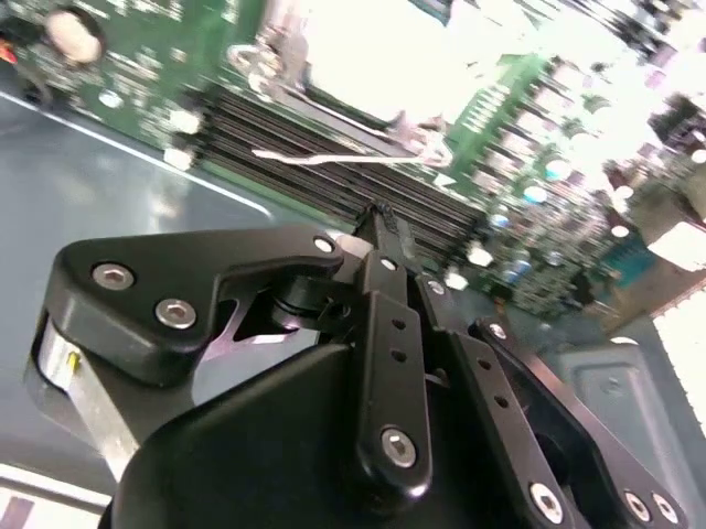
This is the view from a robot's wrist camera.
Work out how much farther the spot at 504,261 lies from the camera than the spot at 403,42 does.
Options: 77.7 centimeters | 35.4 centimeters | 7.4 centimeters | 16.2 centimeters
7.4 centimeters
Work out how much farther the spot at 361,81 lies from the camera than the spot at 607,510 does.
Options: 9.3 centimeters | 19.6 centimeters | 41.5 centimeters
9.3 centimeters
Work out how much farther the spot at 468,187 lies from the camera than the spot at 344,438 does.
Options: 50.4 centimeters | 26.5 centimeters | 13.9 centimeters | 7.3 centimeters
13.9 centimeters
Distance of the spot at 287,243 from the lens?
Options: 6.8 centimeters | 2.6 centimeters | 10.8 centimeters | 4.2 centimeters
10.8 centimeters
Please estimate how far the spot at 504,261 lies from the spot at 361,81.
Options: 12.3 centimeters | 22.8 centimeters | 3.6 centimeters | 6.6 centimeters
12.3 centimeters
Estimate, in the real 3D scene, the distance from the spot at 287,243 to the spot at 344,438.
Options: 16.3 centimeters | 5.3 centimeters | 28.5 centimeters | 9.3 centimeters
5.3 centimeters
Tell me the distance between the spot at 607,510 and the spot at 468,187.
Options: 15.2 centimeters | 30.2 centimeters | 7.6 centimeters
15.2 centimeters
